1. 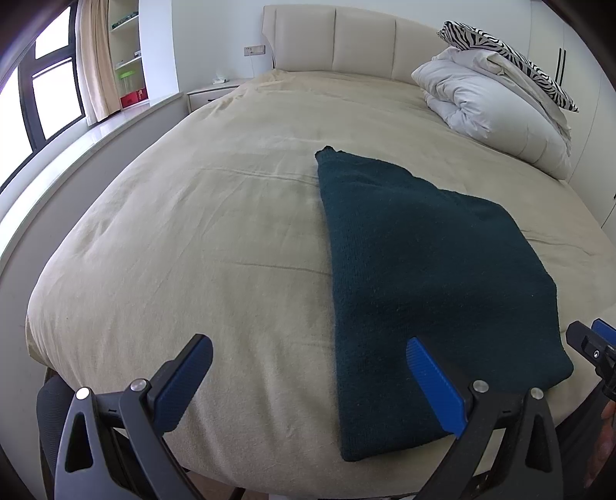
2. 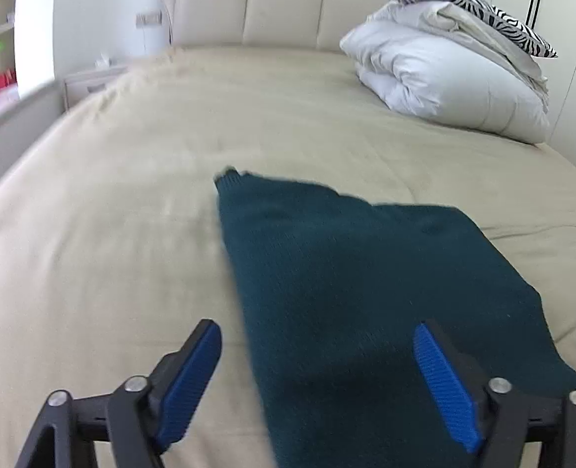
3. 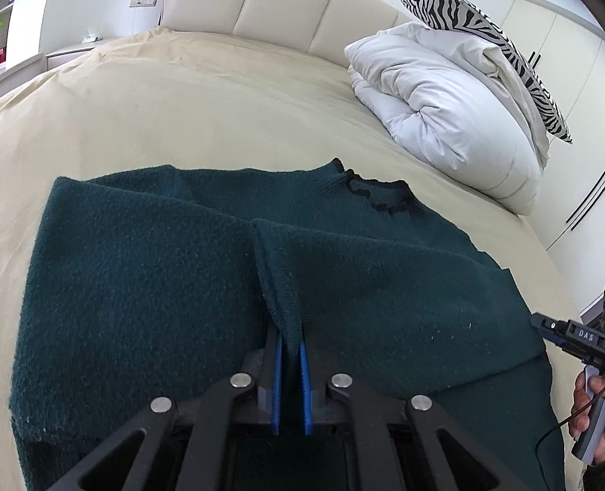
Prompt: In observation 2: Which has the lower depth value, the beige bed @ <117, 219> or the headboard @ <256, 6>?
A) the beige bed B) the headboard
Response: A

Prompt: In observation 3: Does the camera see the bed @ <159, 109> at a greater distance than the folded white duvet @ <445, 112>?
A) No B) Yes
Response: A

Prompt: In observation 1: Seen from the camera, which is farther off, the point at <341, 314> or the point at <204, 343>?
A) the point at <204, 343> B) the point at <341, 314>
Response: B

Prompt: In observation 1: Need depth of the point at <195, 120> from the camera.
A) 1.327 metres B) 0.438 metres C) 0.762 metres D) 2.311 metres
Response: B

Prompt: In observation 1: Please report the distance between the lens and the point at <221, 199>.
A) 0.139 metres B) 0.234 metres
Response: B

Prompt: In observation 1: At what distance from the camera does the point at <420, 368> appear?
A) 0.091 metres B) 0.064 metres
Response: A

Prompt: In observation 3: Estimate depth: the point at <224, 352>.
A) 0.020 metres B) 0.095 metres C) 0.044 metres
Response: B

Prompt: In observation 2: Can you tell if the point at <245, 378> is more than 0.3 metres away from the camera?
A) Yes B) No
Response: B

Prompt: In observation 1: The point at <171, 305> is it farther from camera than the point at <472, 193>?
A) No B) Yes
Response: A

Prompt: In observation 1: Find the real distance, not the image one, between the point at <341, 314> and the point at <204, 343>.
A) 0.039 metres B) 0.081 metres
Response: B

